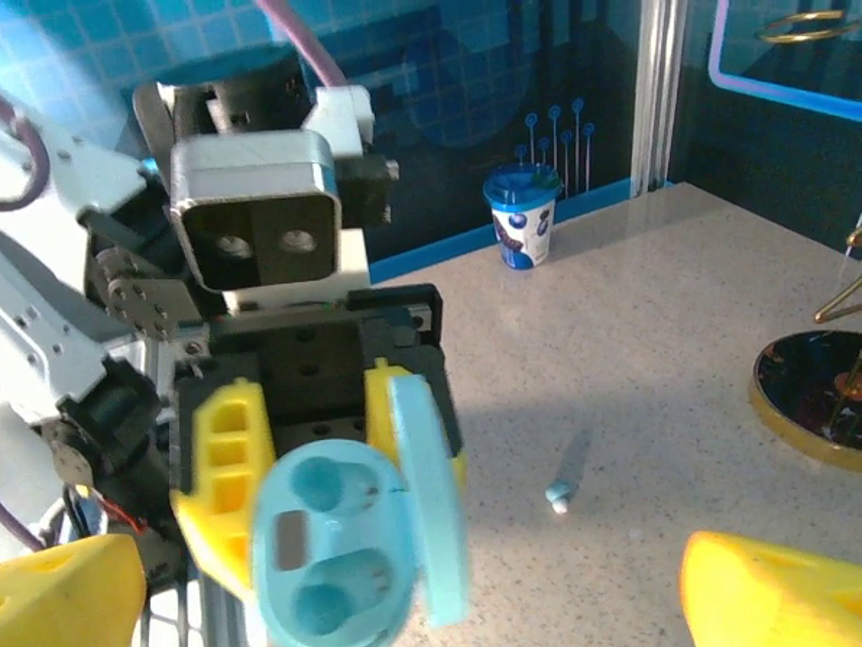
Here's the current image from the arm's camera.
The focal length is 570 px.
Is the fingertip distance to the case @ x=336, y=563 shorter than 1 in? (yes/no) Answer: No
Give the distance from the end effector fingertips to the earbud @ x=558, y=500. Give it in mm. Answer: Approx. 383 mm
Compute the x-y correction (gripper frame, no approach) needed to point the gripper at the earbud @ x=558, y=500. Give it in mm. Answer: Right: 122 mm, down: 229 mm
